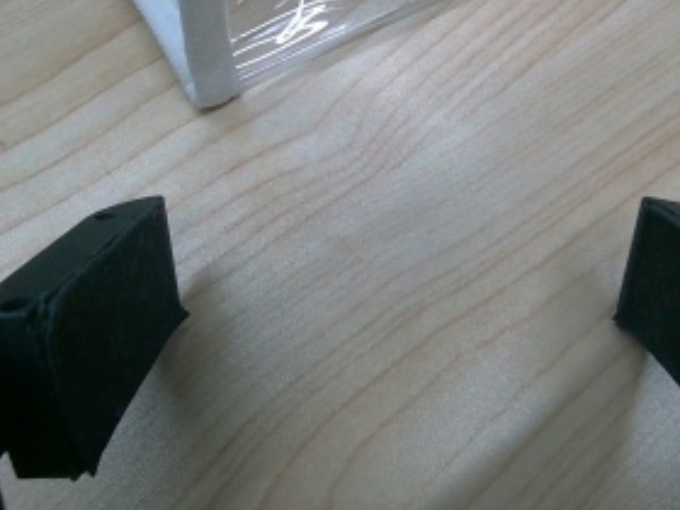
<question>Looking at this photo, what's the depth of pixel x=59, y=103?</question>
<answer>Looks like 123 millimetres.</answer>
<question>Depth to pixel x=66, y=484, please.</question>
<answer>Roughly 92 millimetres from the viewpoint.</answer>
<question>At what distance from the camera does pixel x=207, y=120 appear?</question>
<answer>Looks like 120 millimetres.</answer>
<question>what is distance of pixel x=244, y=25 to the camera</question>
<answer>Somewhere near 130 millimetres.</answer>
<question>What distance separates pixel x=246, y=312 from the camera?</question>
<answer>103 millimetres or so.</answer>
